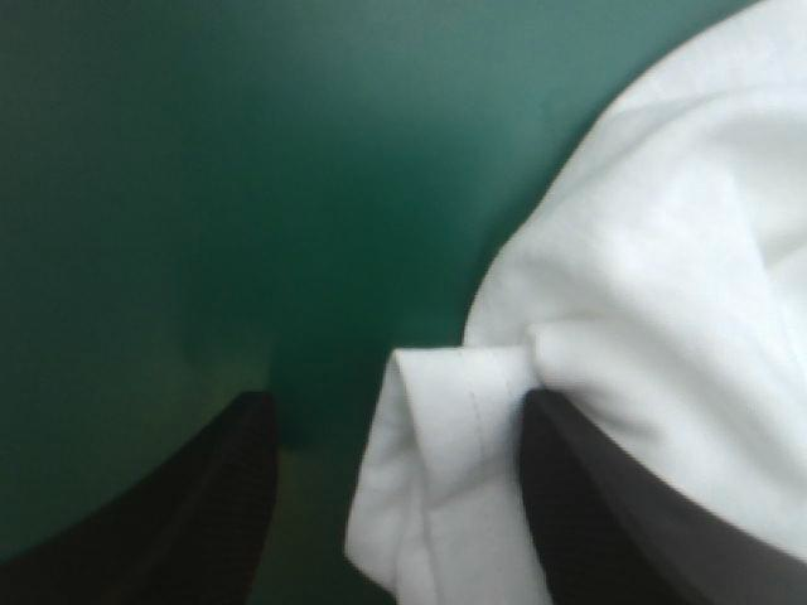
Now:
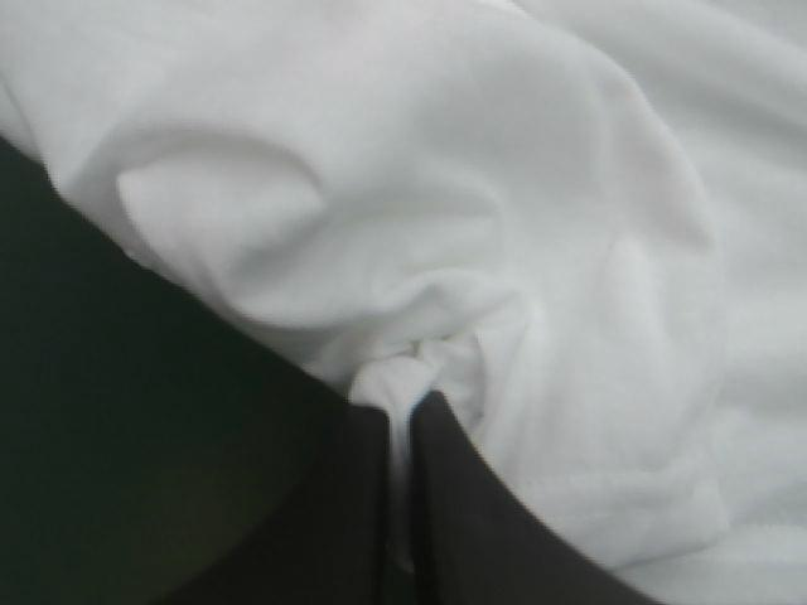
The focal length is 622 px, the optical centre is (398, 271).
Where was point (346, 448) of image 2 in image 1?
on the gripper
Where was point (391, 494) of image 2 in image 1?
on the gripper
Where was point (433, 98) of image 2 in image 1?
out of view
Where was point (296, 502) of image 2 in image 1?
on the gripper
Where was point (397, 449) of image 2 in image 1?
on the gripper
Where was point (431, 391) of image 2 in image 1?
moved
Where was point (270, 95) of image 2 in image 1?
out of view
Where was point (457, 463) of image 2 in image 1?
on the gripper
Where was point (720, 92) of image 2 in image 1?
out of view
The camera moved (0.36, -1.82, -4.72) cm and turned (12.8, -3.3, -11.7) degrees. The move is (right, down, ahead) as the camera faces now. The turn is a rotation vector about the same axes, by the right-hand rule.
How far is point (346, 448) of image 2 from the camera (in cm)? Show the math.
Same point in image 1: it moves with the camera, so can't triangulate
Estimated depth ≈ 9.3 cm
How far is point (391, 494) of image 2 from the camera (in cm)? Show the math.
Same point in image 1: it moves with the camera, so can't triangulate
Estimated depth ≈ 10.6 cm
